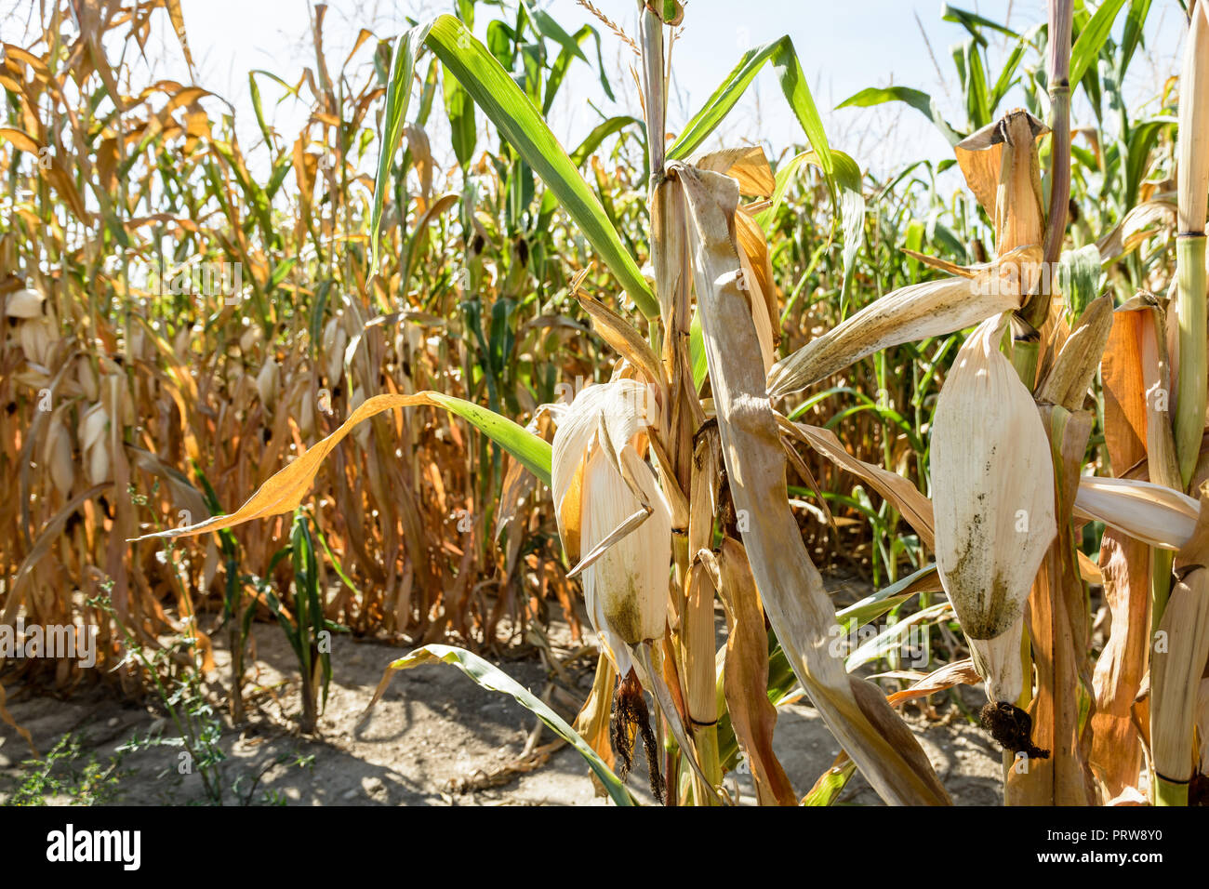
Question: For a two-finger grasp, how wide is the curled dry leaf at x=910, y=320 (inches)?
Answer: 1.4 inches

Question: Could you tell me the width of the corn husk at x=990, y=487 (inches)?
Answer: 2.8 inches

Question: What distance separates the curled dry leaf at x=910, y=320 from the camera (inches)?
Answer: 26.9 inches

